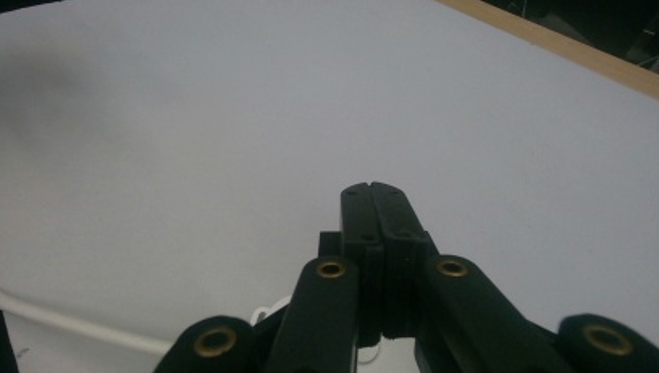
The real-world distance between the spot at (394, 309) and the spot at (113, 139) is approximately 0.282 m.
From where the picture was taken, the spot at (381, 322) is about 0.072 m away.
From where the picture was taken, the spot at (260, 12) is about 0.432 m away.
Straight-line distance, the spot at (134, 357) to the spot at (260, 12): 0.396 m.
